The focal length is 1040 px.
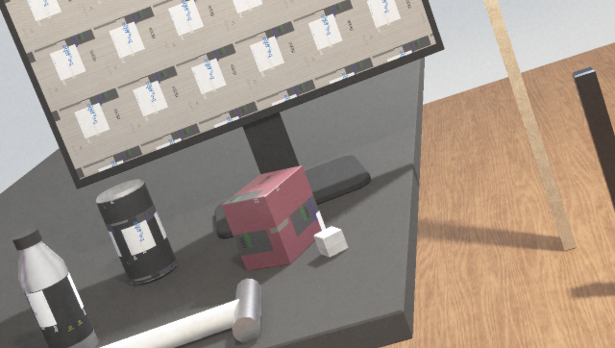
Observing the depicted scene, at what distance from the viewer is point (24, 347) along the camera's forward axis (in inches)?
48.99

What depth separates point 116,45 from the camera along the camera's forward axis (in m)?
1.386

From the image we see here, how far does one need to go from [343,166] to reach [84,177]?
36.3cm

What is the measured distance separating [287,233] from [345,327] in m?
0.246

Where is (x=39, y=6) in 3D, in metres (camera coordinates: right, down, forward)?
(-0.353, -0.222, 1.364)

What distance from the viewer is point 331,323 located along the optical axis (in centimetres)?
98.4

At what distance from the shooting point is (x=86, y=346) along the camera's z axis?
114.6 cm

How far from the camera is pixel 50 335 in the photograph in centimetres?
113.8

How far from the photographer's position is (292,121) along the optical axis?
1.986 meters

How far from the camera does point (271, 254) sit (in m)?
1.195

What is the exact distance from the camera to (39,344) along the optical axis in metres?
1.234

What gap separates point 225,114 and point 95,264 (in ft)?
0.968

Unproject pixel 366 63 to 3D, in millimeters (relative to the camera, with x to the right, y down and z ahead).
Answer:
(81, -151, 1428)

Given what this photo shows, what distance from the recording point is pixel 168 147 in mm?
1423

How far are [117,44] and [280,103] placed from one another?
23.3 cm

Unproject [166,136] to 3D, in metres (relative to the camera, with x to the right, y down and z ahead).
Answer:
(-0.192, -0.051, 1.419)

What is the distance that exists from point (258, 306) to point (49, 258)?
0.815 feet
